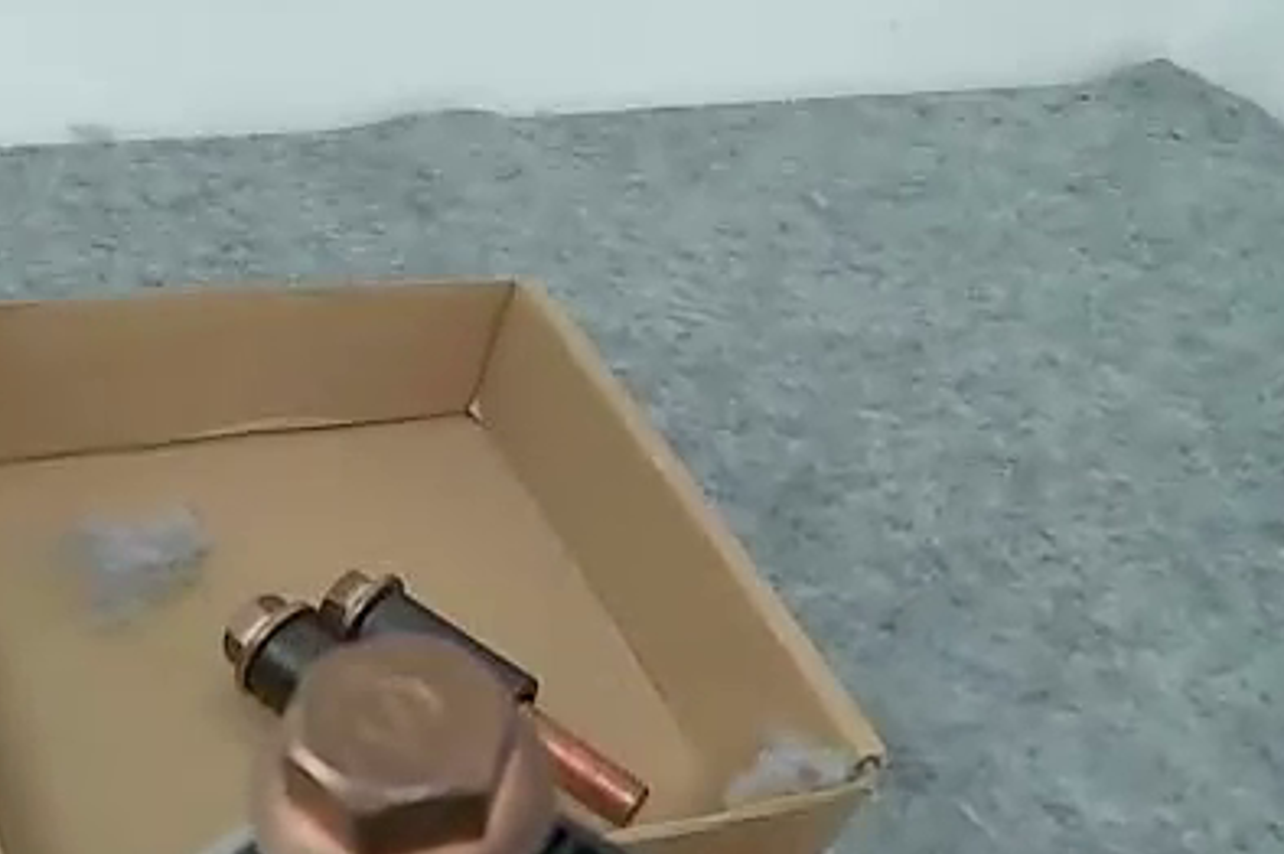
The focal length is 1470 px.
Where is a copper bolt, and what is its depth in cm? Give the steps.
Pixel: (405, 793)
Edge pixels: (284, 730), (540, 844)
Apparent size = √((540 - 284)² + (844 - 730)²) = 280 px
Real size ≈ 1.9 cm
Distance = focal length × real size / apparent size = 1470 × 1.9 / 280 = 10.0 cm
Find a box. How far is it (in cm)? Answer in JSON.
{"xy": [435, 435], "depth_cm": 35.6}
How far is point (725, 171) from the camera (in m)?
0.502
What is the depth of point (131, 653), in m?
0.284
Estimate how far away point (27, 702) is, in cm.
27.0
